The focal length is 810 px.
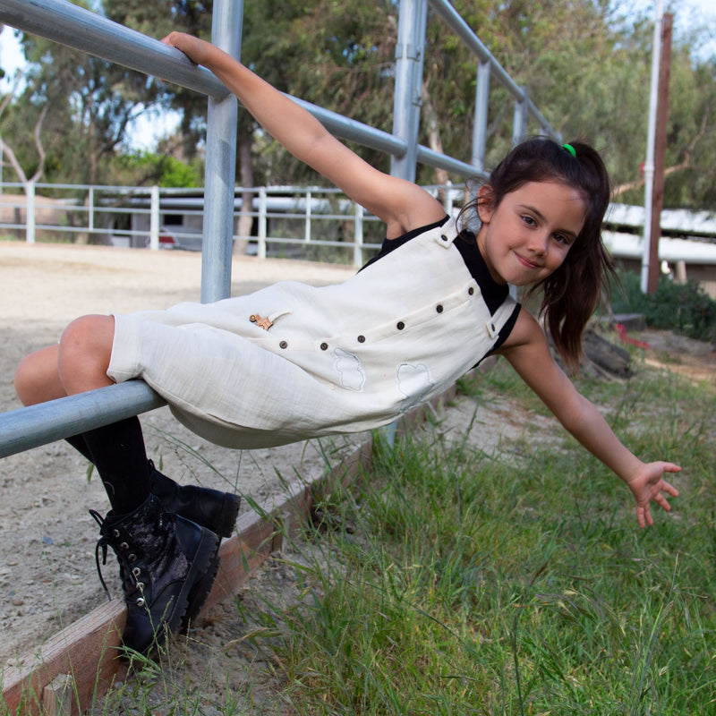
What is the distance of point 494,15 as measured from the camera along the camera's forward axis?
14.9 m

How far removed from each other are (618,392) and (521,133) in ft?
5.34

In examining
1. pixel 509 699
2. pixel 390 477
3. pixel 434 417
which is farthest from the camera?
pixel 434 417

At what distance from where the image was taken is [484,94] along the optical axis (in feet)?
11.9

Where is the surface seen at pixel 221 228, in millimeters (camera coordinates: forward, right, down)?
(1465, -248, -235)

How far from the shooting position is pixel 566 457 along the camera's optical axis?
10.2ft

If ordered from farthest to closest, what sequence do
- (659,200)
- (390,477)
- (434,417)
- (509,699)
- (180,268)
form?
(659,200) > (180,268) > (434,417) > (390,477) > (509,699)

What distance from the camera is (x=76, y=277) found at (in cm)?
712

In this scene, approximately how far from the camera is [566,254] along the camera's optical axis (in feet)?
5.69

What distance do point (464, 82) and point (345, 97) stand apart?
7.57ft

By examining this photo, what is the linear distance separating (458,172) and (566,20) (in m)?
14.3

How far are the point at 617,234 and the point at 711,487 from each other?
1708 centimetres

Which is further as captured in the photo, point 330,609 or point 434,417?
point 434,417

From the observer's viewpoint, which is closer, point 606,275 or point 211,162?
point 211,162

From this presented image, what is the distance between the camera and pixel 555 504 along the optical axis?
2553 millimetres

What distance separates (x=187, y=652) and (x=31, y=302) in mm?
4322

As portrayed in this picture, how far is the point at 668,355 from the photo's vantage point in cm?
611

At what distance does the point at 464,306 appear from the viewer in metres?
1.59

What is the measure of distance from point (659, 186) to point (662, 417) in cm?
919

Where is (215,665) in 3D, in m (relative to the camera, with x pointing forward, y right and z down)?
(1.46, -0.26, 0.56)

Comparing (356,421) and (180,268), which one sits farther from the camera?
(180,268)

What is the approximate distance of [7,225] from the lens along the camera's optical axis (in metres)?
12.1

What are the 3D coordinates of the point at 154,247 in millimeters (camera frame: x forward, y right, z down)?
(13016, -3283, -1782)
